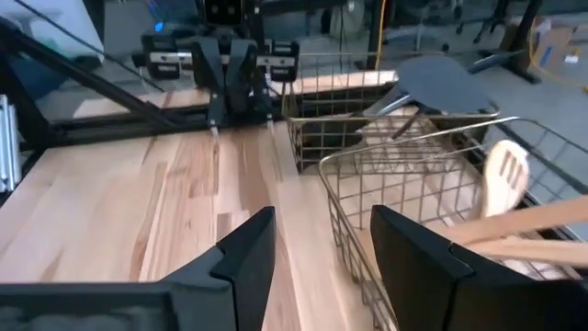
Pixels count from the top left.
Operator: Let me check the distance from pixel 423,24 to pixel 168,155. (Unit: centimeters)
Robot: approx. 350.9 centimeters
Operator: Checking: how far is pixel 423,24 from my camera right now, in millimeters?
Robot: approx. 3248 millimeters
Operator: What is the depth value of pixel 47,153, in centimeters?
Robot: approx. 52.6 centimeters
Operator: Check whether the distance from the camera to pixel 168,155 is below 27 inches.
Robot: yes
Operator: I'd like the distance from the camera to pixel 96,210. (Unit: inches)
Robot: approx. 16.5 inches
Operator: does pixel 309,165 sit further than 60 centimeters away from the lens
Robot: no
